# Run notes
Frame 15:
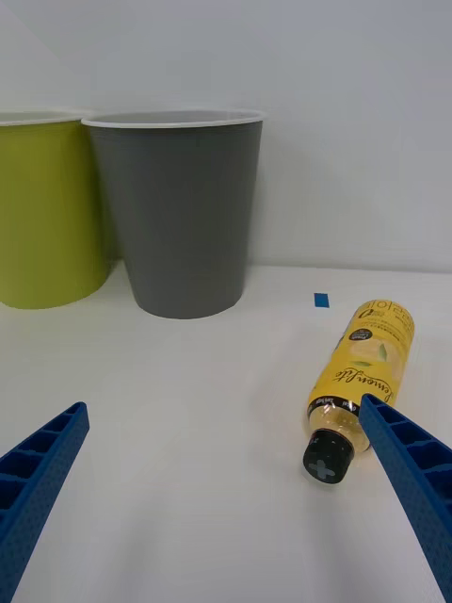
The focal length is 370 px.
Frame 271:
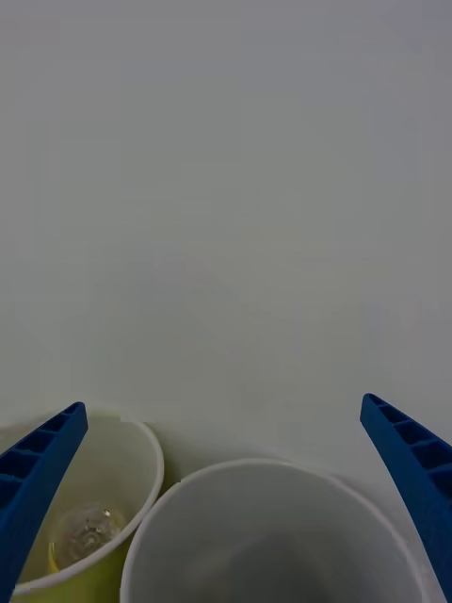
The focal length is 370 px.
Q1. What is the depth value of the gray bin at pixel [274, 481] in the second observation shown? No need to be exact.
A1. 35 centimetres from the camera.

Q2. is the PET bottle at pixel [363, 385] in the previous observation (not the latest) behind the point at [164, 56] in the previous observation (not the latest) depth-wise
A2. no

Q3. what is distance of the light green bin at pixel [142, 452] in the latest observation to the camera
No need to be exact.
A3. Maybe 40 centimetres.

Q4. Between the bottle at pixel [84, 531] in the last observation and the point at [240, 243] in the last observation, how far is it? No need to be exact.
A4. Roughly 35 centimetres.

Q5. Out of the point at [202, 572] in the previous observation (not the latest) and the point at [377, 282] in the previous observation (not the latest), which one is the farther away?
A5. The point at [377, 282] in the previous observation (not the latest) is the more distant one.

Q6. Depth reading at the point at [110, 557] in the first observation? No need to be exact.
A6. 24 centimetres from the camera.

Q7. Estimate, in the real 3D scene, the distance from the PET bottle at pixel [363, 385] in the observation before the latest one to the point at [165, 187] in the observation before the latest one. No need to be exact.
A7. That's roughly 26 centimetres.

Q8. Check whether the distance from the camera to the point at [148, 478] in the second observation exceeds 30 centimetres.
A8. yes

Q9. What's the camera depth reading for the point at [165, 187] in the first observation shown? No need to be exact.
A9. 37 centimetres from the camera.

